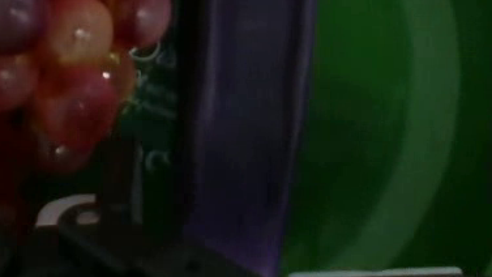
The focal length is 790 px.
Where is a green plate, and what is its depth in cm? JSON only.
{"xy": [445, 71], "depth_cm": 24.1}
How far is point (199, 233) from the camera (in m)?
0.201
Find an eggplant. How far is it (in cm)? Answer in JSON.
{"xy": [253, 7], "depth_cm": 21.2}
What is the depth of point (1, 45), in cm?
17.9
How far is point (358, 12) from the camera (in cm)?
24.7
